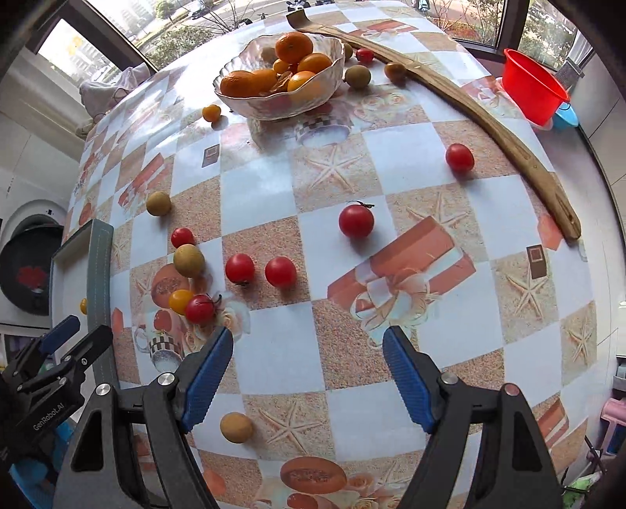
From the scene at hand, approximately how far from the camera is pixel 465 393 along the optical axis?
2.34 inches

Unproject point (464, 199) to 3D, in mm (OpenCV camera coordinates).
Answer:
(118, -51, 147)

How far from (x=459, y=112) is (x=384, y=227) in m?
0.15

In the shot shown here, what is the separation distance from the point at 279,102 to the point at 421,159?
120 millimetres

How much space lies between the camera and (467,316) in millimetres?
134

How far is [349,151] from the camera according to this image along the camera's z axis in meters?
0.17

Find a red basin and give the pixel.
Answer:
[534,92]

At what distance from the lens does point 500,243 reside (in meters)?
0.13

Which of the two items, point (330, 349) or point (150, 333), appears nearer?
point (330, 349)

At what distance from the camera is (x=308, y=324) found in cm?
16.0

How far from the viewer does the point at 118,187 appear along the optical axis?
25.6 cm

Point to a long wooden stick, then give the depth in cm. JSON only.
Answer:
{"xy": [489, 129], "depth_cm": 14.0}

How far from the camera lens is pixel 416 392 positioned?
71 mm

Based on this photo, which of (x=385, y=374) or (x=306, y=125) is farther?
(x=306, y=125)

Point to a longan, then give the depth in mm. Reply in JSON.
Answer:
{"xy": [236, 428], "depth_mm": 139}

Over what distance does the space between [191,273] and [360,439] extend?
7.01 inches

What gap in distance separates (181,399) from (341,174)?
173mm

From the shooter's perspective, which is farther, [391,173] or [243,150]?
[243,150]

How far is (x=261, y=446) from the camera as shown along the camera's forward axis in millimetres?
150

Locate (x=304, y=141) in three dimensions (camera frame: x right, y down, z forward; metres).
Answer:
(-0.002, -0.109, 0.187)
